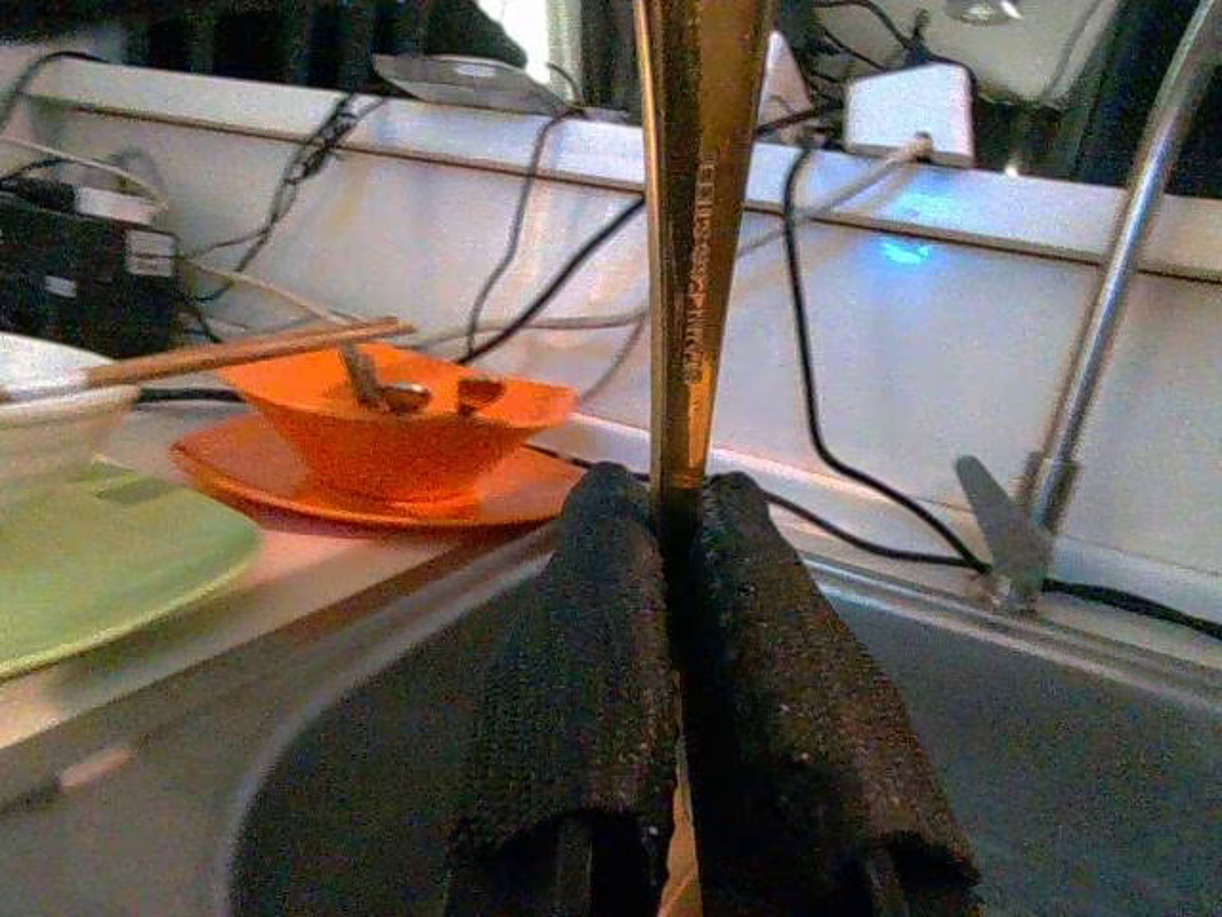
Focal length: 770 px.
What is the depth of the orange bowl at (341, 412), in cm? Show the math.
Physical span ~ 13.7 cm
Edges: (234, 387), (509, 452)
Apparent span = sqrt((509 - 234)**2 + (452 - 387)**2) = 283 px
Distance = focal length * physical span / apparent span = 770 * 13.7 / 283 = 37.3 cm
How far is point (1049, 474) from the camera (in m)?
0.410
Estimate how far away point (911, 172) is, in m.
0.442
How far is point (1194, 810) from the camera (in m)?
0.365
